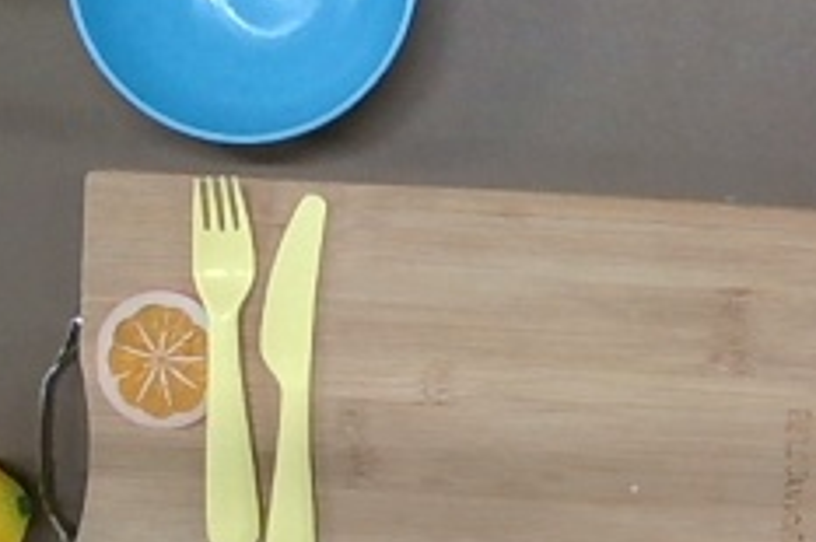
1. With fingers that open to 9 cm, is the orange at <152, 354> too wide for the gripper to close around it? True or false?
False
2. Going by the photo, to move the wooden cutting board at <586, 414> to where the orange at <152, 354> is, would you go right or left?
Left
